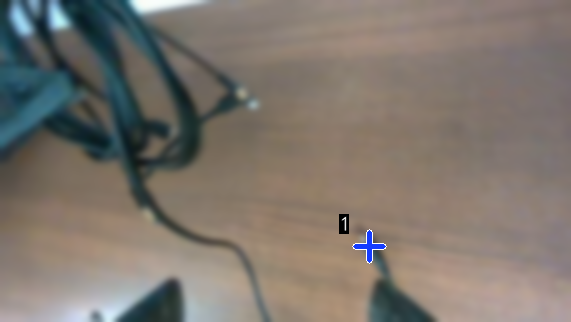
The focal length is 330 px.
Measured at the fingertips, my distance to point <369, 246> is 329 millimeters.
